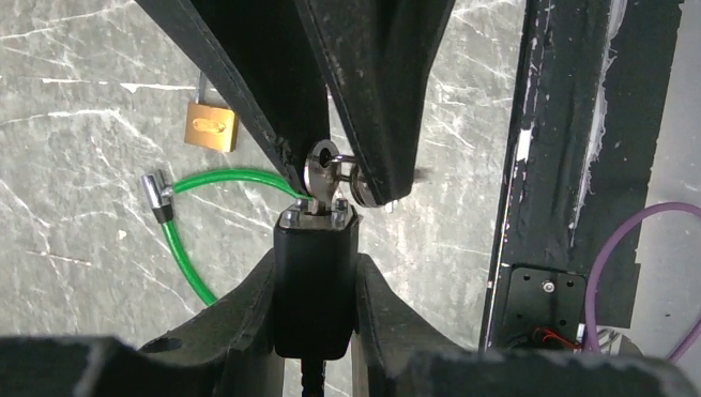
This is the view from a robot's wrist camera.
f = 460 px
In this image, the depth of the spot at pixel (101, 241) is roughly fifty-seven centimetres.
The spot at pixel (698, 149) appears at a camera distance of forty-one centimetres.
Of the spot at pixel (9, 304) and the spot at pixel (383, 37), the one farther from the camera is the spot at pixel (9, 304).
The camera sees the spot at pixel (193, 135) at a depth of fifty-one centimetres.
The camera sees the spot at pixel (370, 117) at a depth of nine centimetres.
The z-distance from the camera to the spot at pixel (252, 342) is eight centimetres.
